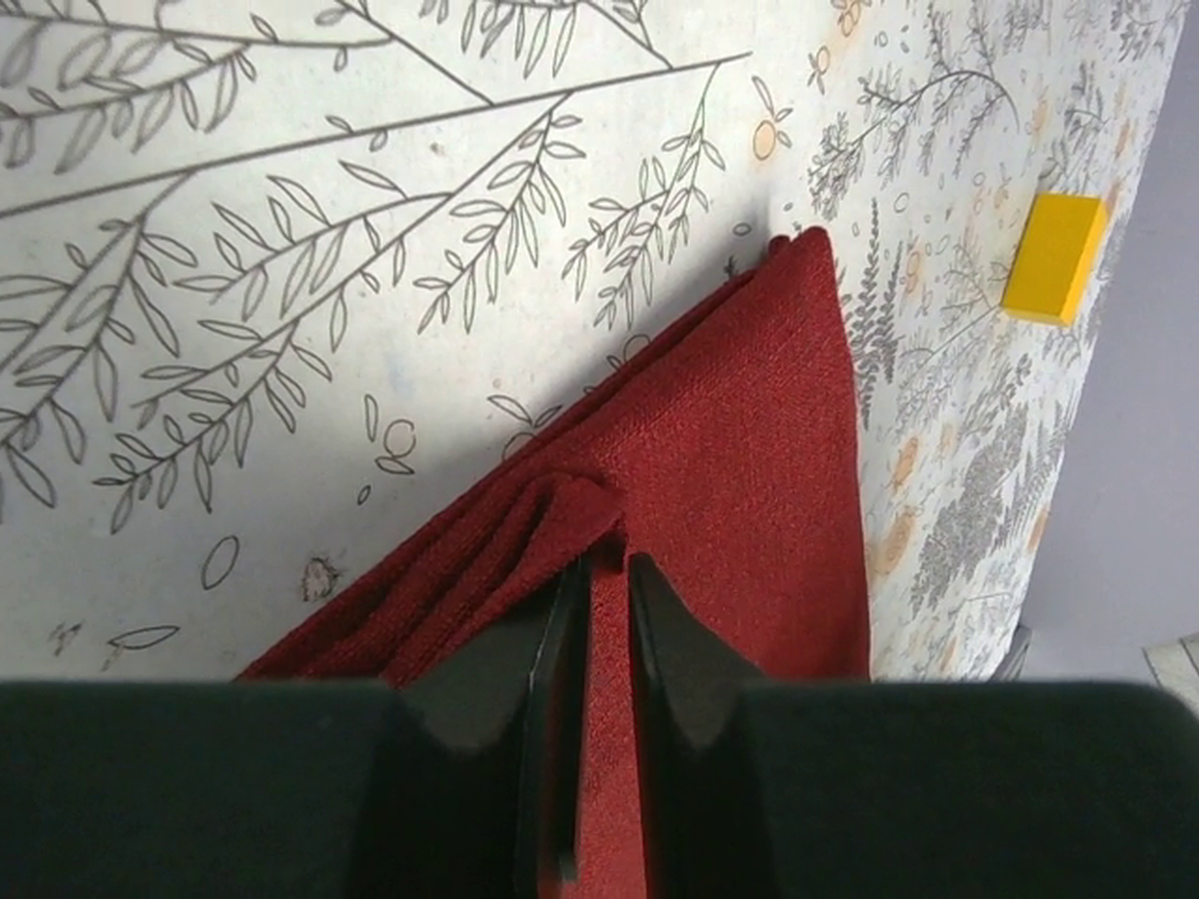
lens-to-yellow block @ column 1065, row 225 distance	33.4 cm
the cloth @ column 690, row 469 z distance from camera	16.8 cm
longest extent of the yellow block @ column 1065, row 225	5.3 cm
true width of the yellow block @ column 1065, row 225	3.0 cm
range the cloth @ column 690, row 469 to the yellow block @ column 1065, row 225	26.0 cm
